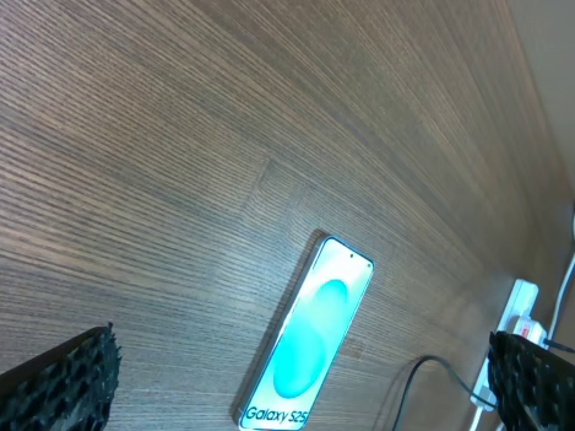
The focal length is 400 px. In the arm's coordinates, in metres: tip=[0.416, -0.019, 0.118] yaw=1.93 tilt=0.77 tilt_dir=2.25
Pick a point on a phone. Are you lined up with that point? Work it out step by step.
Phone: pixel (276, 405)
Where the gripper would land if lowered vertically: (121, 230)
Offset right in the picture ≈ 0.091 m
Offset up in the picture ≈ -0.148 m
Picture right, in the arm's axes = (cos(yaw), sin(yaw)) = (cos(1.93), sin(1.93)) = (-0.352, 0.936)
Picture up, in the arm's axes = (-sin(yaw), cos(yaw)) = (-0.936, -0.352)
Move = offset right × picture right + offset up × picture up = 0.091 × (-0.352, 0.936) + (-0.148) × (-0.936, -0.352) = (0.106, 0.137) m
New position = tip + move = (0.416, -0.019) + (0.106, 0.137) = (0.522, 0.118) m
Length of the move = √(0.106² + 0.137²) = 0.173 m
Lined up (within 0.02 m)? 0.173 ≥ 0.02, so no
